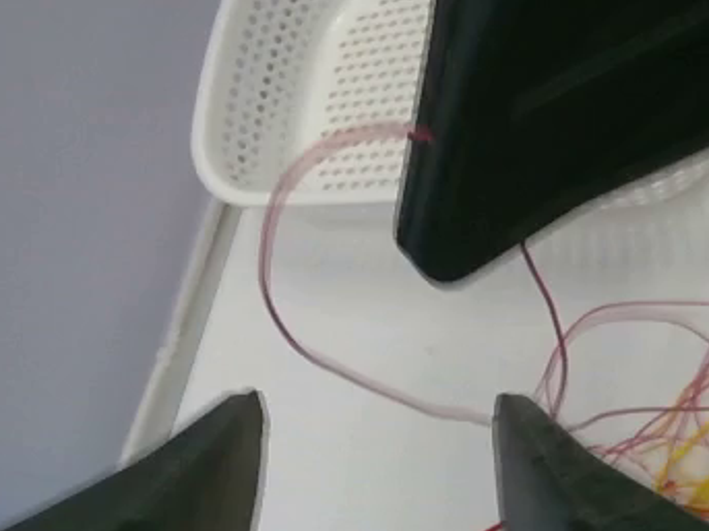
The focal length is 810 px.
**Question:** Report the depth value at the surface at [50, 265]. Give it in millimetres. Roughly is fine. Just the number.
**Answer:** 556

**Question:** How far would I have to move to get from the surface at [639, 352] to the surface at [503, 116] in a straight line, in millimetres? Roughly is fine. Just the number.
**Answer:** 332

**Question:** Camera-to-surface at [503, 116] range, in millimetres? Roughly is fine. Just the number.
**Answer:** 131

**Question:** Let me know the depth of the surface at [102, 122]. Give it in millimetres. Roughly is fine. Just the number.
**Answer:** 578

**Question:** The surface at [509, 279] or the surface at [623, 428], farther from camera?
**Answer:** surface at [509, 279]

